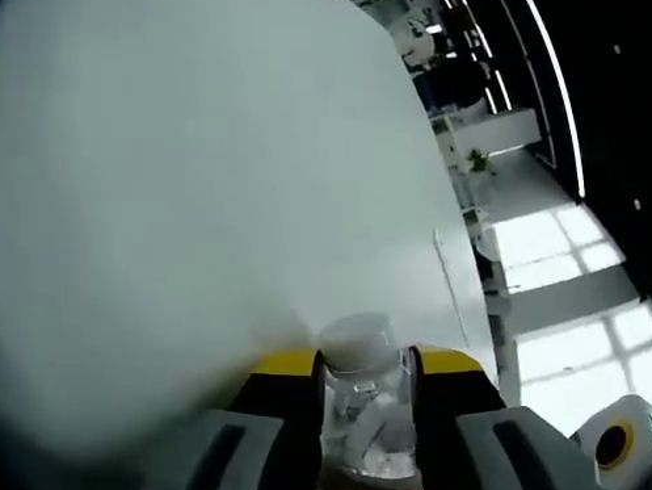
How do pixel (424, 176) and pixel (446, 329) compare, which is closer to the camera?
pixel (446, 329)
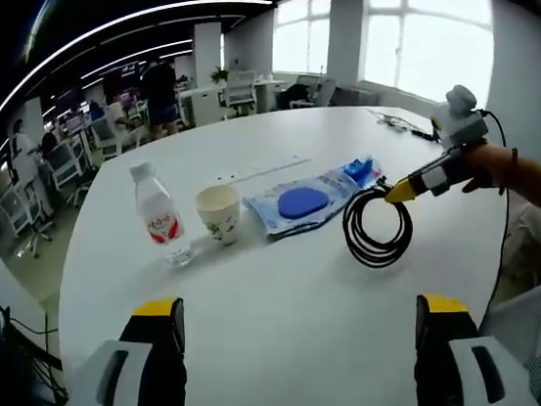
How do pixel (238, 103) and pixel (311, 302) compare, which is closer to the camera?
pixel (311, 302)
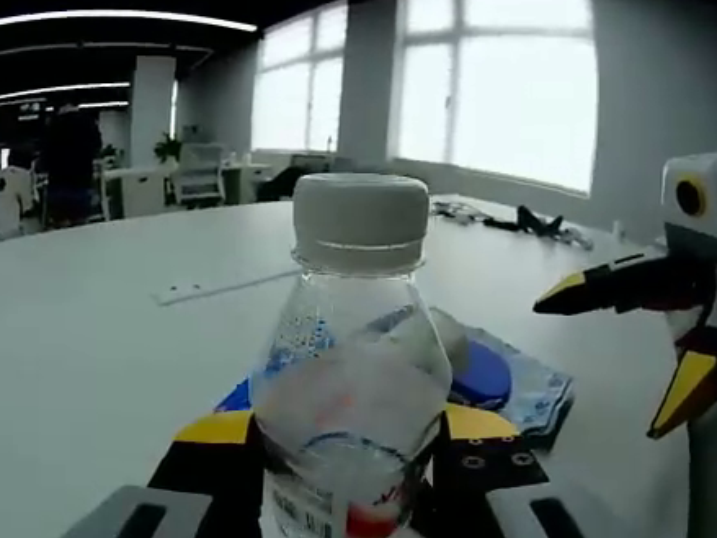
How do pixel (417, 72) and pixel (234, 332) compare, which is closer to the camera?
pixel (234, 332)
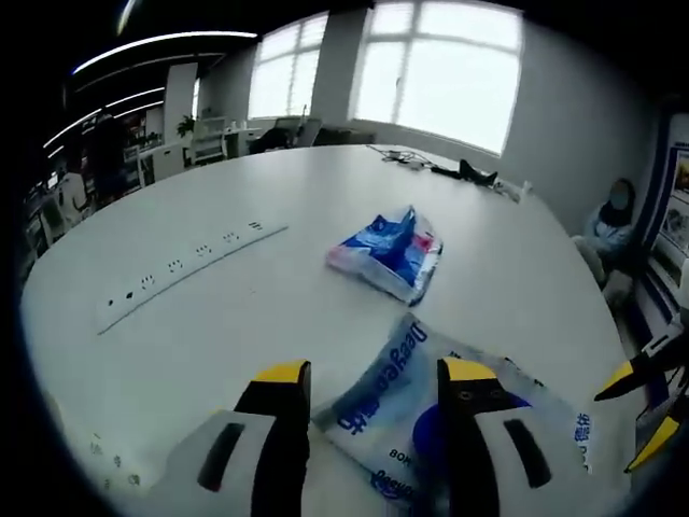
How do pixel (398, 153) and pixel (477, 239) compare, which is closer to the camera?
pixel (477, 239)
